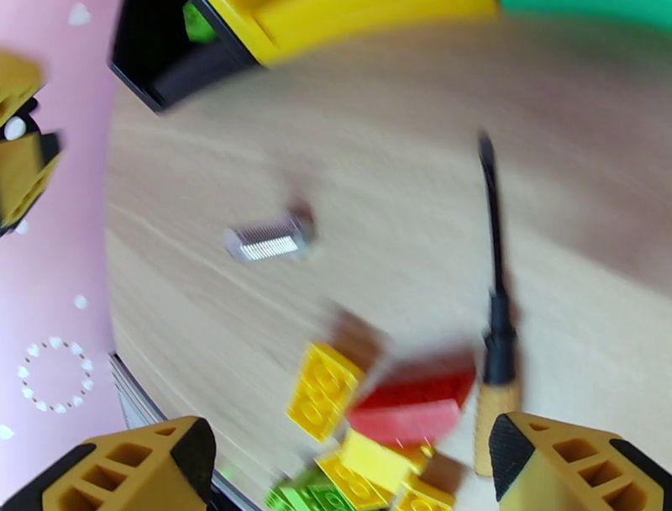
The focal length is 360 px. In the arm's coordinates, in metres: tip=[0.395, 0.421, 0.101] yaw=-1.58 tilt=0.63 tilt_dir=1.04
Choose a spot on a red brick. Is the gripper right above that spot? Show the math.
Red brick: pixel (411, 403)
Spot straight below the gripper: (452, 337)
Error right in the image ≈ -0.009 m
Error up in the image ≈ -0.025 m
Image right, in the arm's axes = (cos(yaw), sin(yaw)) = (cos(-1.58), sin(-1.58)) = (-0.009, -1.000)
Image up, in the arm's axes = (-sin(yaw), cos(yaw)) = (1.000, -0.009)
Move = error right × image right + error up × image up = -0.009 × (-0.009, -1.000) + (-0.025) × (1.000, -0.009) = (-0.025, 0.009) m
Target = tip + move = (0.395, 0.421) + (-0.025, 0.009) = (0.370, 0.430) m
Distance to move = √((-0.025)² + 0.009²) = 0.027 m
Lined up (within 0.02 m)? 0.027 ≥ 0.02, so no
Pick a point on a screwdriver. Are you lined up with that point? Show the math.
Screwdriver: pixel (501, 340)
Spot straight below the gripper: (452, 337)
Error right in the image ≈ 0.026 m
Error up in the image ≈ 0.007 m
Image right, in the arm's axes = (cos(yaw), sin(yaw)) = (cos(-1.58), sin(-1.58)) = (-0.009, -1.000)
Image up, in the arm's axes = (-sin(yaw), cos(yaw)) = (1.000, -0.009)
Move = error right × image right + error up × image up = 0.026 × (-0.009, -1.000) + 0.007 × (1.000, -0.009) = (0.007, -0.026) m
Target = tip + move = (0.395, 0.421) + (0.007, -0.026) = (0.402, 0.395) m
Distance to move = √(0.007² + (-0.026)²) = 0.027 m
Lined up (within 0.02 m)? 0.027 ≥ 0.02, so no
